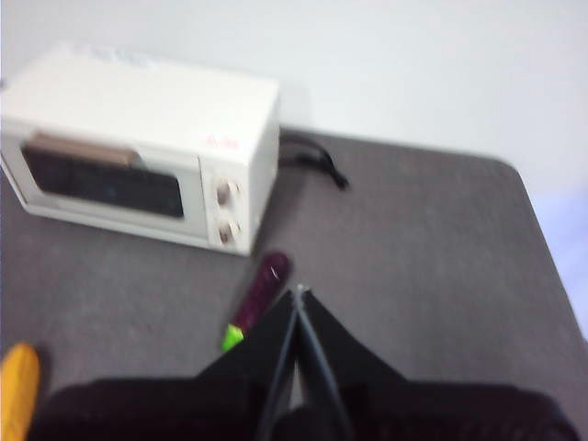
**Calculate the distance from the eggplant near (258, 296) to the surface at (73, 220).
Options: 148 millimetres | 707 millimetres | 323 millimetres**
323 millimetres

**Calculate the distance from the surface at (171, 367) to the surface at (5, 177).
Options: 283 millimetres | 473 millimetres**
473 millimetres

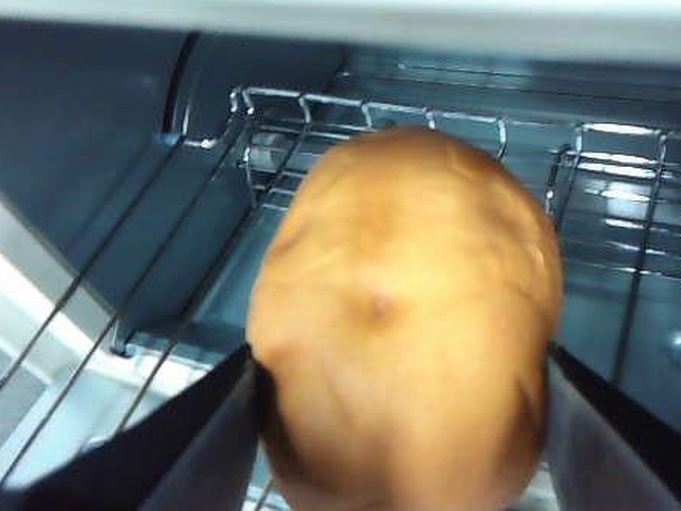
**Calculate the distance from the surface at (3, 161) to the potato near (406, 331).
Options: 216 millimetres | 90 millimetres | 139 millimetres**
139 millimetres

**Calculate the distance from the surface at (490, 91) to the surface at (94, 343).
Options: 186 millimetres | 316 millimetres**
186 millimetres

